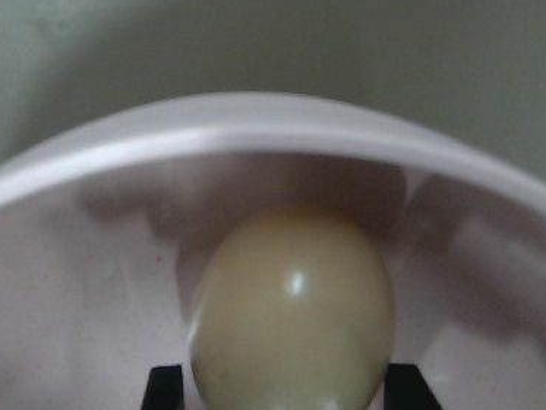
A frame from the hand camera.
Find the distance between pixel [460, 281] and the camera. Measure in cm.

15.4 cm

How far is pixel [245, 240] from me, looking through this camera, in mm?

134 mm

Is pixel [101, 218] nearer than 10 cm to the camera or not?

No

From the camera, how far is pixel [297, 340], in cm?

13.0 cm

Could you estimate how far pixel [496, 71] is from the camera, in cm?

15.2 cm

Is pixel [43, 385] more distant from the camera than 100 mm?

Yes

